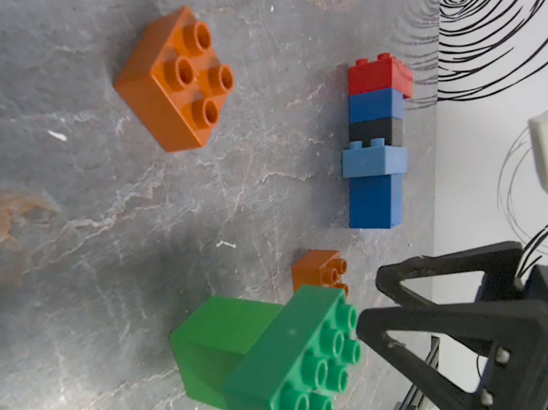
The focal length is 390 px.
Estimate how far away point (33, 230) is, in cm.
11.5
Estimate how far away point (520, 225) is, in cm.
58.6
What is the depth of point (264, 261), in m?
0.218
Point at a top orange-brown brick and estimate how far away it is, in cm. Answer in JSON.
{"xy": [173, 83], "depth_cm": 12.6}
